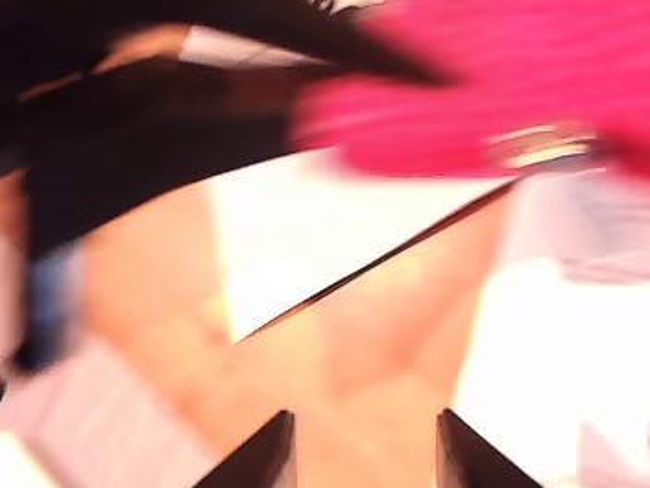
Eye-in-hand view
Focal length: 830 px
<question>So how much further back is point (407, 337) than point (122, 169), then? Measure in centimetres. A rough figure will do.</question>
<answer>Point (407, 337) sits 18 centimetres further back.</answer>
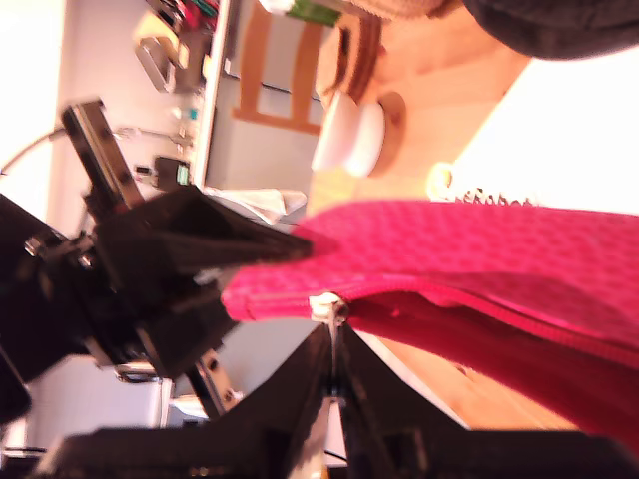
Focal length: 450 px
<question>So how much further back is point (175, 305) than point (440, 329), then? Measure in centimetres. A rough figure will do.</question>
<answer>Point (175, 305) sits 5 centimetres further back.</answer>
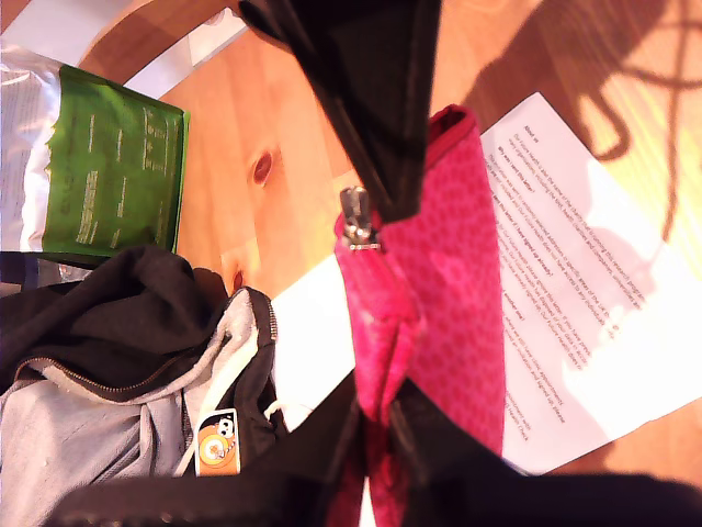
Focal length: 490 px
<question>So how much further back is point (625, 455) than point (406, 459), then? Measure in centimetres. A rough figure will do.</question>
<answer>Point (625, 455) sits 19 centimetres further back.</answer>
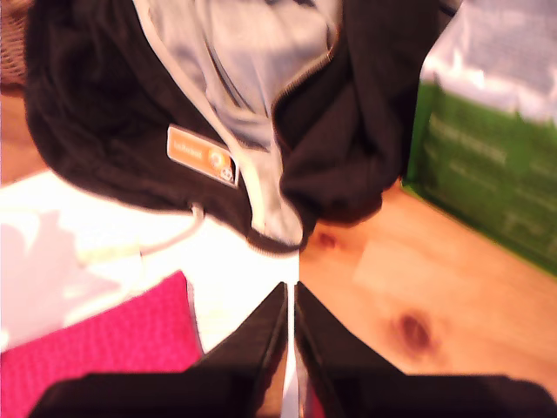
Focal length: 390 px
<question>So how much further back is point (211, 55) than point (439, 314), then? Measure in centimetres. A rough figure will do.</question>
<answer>Point (211, 55) sits 7 centimetres further back.</answer>
